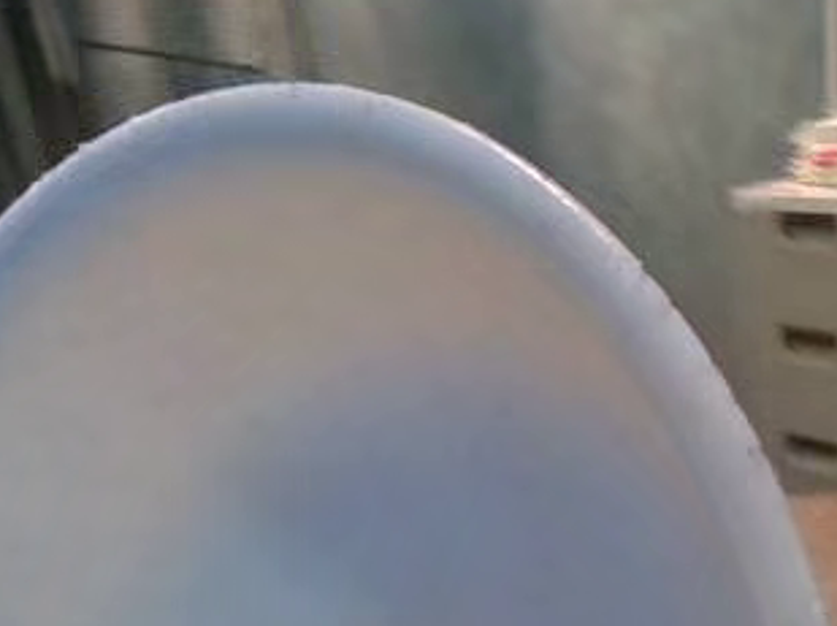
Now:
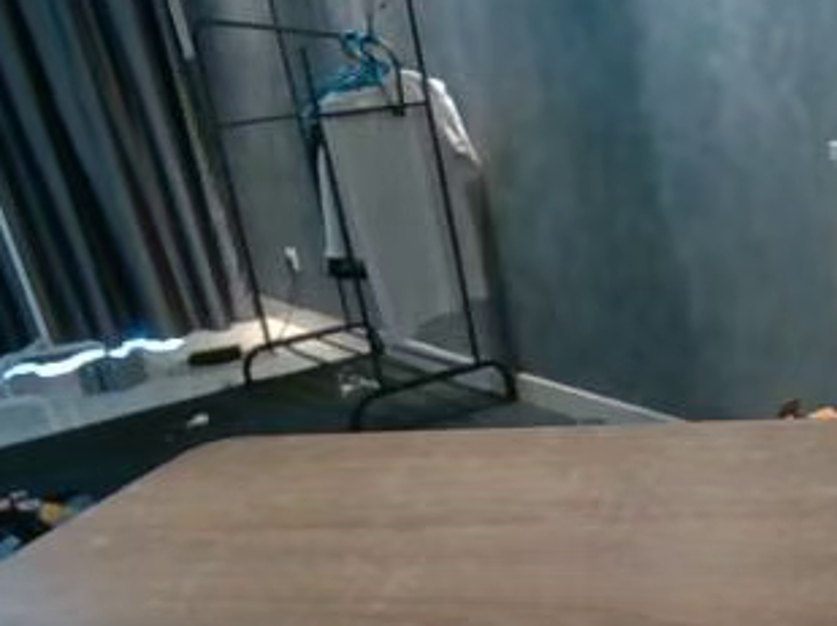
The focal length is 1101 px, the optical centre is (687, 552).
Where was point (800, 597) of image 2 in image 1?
out of view
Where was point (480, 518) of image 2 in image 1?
hidden
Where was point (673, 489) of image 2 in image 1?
hidden
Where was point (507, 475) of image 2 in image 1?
hidden
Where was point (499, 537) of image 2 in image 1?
out of view
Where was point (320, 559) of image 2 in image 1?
out of view
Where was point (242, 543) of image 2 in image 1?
out of view
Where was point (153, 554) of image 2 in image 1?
out of view
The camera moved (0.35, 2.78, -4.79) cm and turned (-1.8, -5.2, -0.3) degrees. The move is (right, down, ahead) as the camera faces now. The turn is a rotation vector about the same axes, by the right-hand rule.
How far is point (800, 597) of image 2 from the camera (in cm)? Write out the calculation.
Same point in image 1: out of view, so can't triangulate
Estimated depth: about 39.6 cm
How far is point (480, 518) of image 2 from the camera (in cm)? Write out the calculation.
Same point in image 1: hidden, so can't triangulate
Estimated depth: about 49.7 cm
